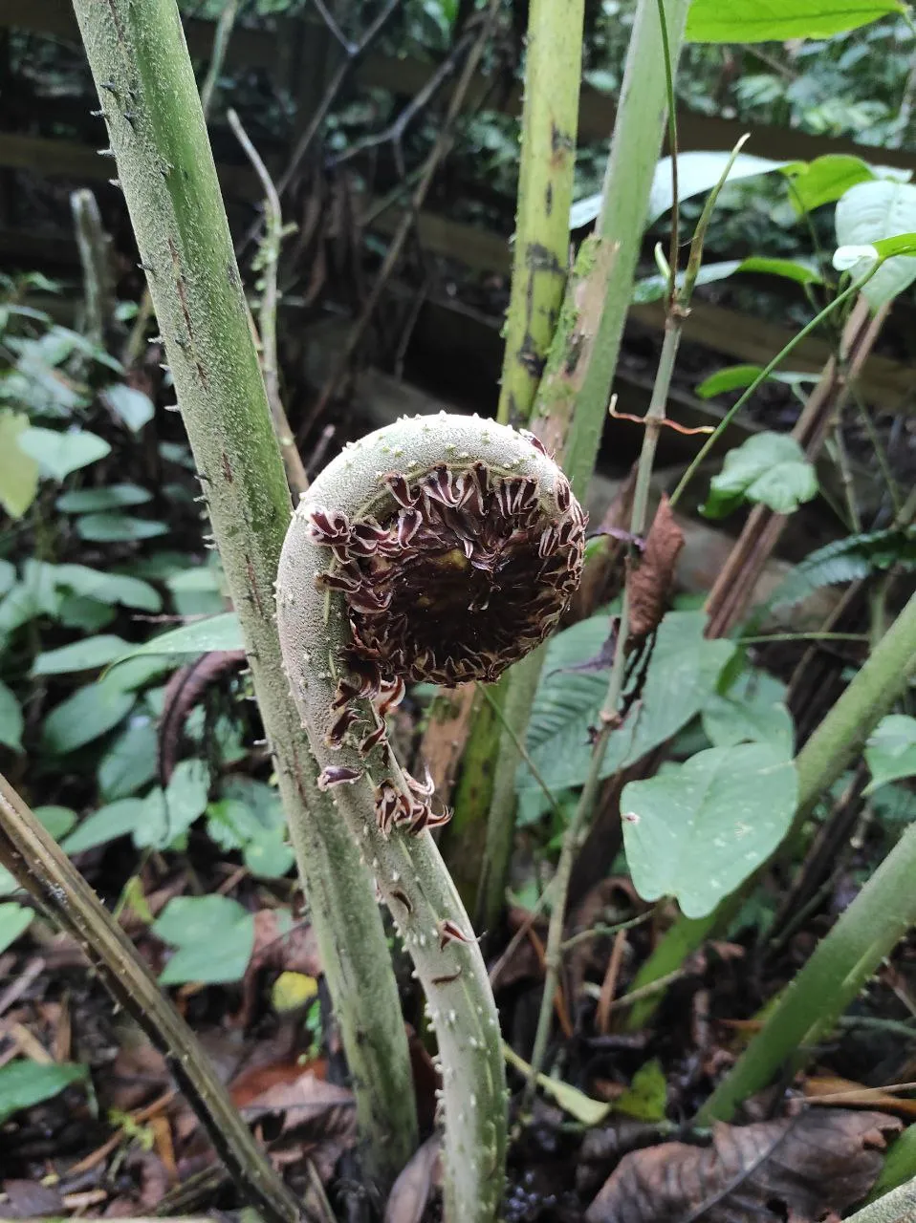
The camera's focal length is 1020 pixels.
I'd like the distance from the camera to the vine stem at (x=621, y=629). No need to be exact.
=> 326 mm
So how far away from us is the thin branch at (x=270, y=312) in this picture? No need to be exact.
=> 398 mm
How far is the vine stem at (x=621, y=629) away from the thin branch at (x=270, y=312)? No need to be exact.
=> 189 mm
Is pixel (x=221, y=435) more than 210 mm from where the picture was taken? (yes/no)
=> yes
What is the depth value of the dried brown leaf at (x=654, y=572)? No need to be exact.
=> 320 mm
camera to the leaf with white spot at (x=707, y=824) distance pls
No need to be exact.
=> 310 mm
